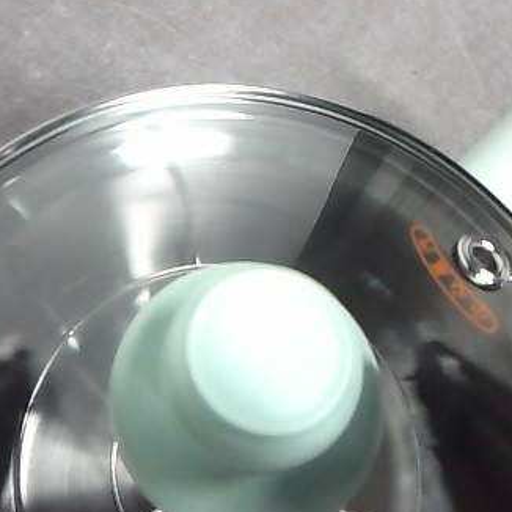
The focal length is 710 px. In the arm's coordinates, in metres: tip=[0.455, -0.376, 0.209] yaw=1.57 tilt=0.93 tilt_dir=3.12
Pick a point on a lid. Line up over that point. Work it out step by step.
Lid: pixel (138, 190)
Going straight down, the gripper lands at: (231, 366)
Error right in the image ≈ -0.021 m
Error up in the image ≈ 0.055 m
Image right, in the arm's axes = (cos(yaw), sin(yaw)) = (cos(1.57), sin(1.57)) = (0.001, 1.000)
Image up, in the arm's axes = (-sin(yaw), cos(yaw)) = (-1.000, 0.001)
Move = error right * image right + error up * image up = -0.021 * (0.001, 1.000) + 0.055 * (-1.000, 0.001) = (-0.055, -0.021) m
Goal = tip + move = (0.455, -0.376) + (-0.055, -0.021) = (0.400, -0.397) m
Length of the move = sqrt((-0.055)^2 + (-0.021)^2) = 0.059 m
Lined up to begin with (within 0.02 m)? 0.059 >= 0.02, so no
